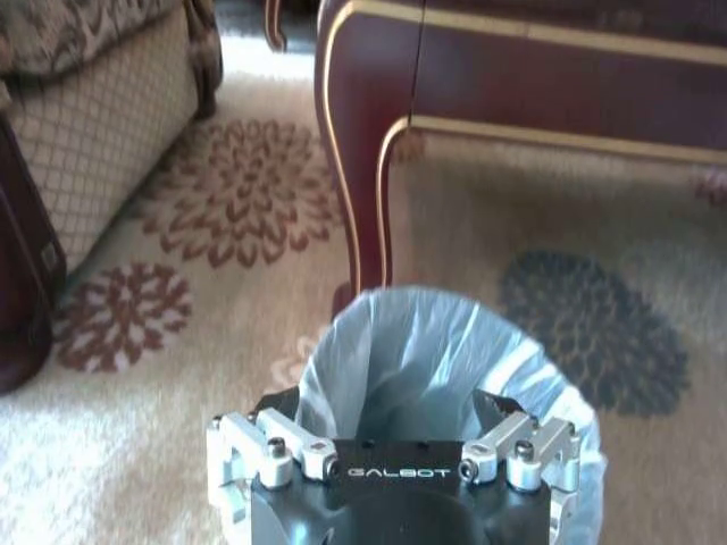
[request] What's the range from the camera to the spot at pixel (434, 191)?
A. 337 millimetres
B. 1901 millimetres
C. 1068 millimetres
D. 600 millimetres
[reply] C
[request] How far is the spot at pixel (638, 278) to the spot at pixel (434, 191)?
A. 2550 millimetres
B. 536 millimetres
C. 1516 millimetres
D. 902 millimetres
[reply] B
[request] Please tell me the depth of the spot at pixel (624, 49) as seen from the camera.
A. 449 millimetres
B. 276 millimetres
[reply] A
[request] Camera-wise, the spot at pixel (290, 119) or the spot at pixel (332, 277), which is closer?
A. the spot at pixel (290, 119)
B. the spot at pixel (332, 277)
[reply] B
